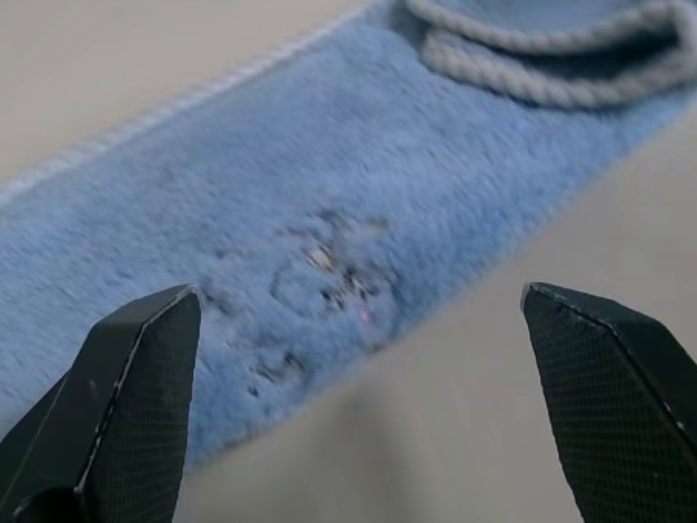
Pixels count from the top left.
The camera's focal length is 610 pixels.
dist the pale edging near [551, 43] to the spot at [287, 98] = 8.4 centimeters
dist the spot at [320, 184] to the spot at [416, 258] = 3.6 centimeters
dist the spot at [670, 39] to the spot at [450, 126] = 6.4 centimeters
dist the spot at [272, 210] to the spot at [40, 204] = 6.6 centimeters
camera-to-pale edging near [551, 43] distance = 18.7 centimeters
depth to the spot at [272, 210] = 16.1 centimeters
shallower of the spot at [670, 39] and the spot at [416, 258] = the spot at [416, 258]
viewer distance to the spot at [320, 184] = 16.8 centimeters
